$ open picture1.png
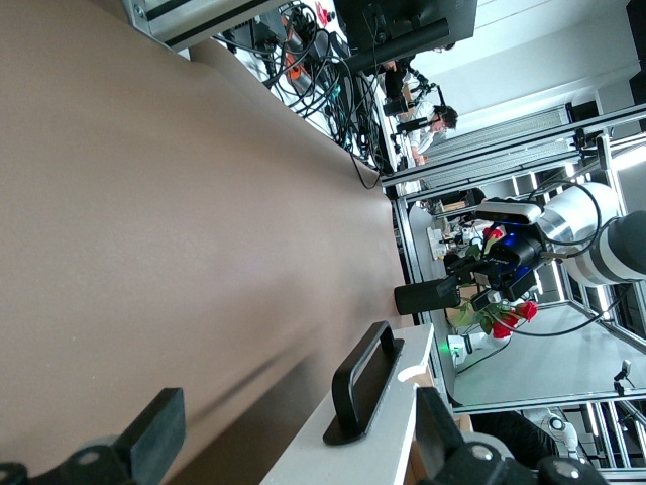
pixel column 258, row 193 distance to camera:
0.536 metres
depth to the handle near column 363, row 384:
0.327 metres
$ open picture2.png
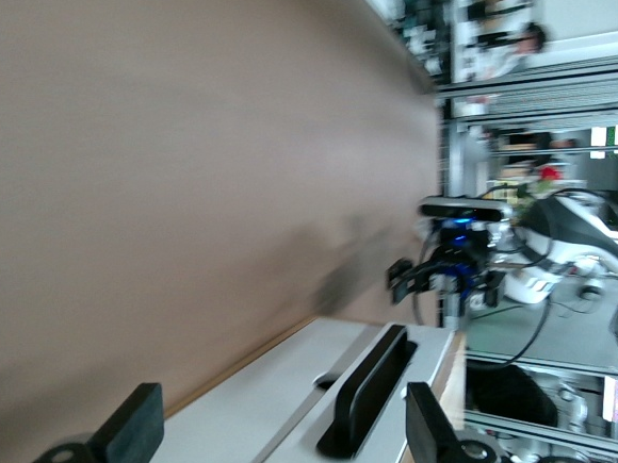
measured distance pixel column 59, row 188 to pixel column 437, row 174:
1.369 metres
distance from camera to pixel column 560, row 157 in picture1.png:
1.626 metres
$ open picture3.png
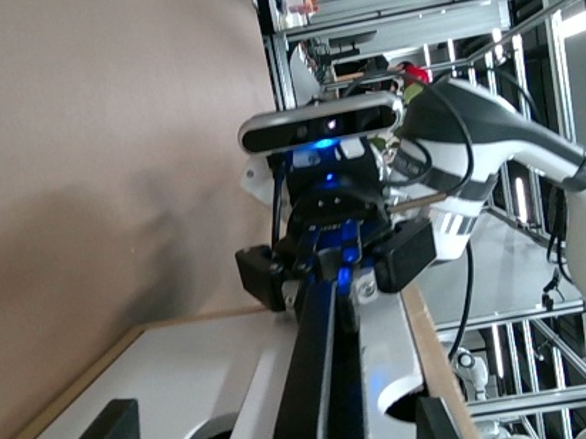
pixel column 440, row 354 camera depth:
0.248 metres
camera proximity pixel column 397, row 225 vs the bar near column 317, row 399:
the bar near column 317, row 399
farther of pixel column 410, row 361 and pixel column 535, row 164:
pixel column 535, row 164
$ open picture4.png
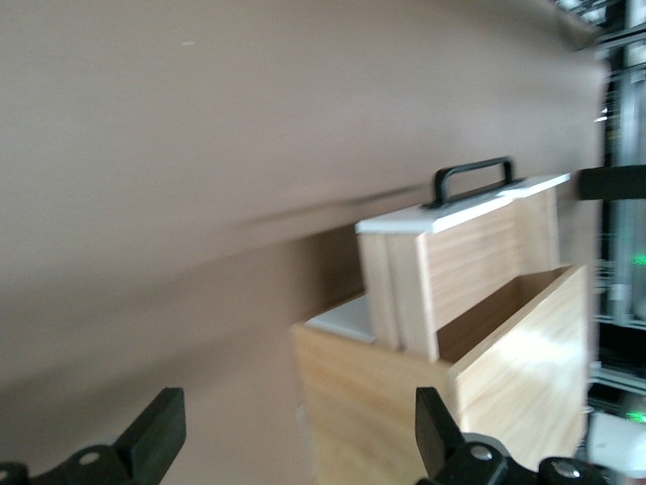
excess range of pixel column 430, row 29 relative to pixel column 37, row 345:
0.330 metres
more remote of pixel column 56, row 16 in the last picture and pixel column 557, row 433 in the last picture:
pixel column 557, row 433 in the last picture
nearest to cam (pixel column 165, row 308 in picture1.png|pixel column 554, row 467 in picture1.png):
pixel column 554, row 467 in picture1.png
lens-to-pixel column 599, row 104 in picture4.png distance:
1.307 metres
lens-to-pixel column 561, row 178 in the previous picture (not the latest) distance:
0.527 metres
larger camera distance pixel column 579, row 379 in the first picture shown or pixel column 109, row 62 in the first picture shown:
pixel column 579, row 379 in the first picture shown
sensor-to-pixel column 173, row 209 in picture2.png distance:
0.343 metres
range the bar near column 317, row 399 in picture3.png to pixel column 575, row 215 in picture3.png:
0.473 metres
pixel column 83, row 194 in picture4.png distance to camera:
0.295 metres
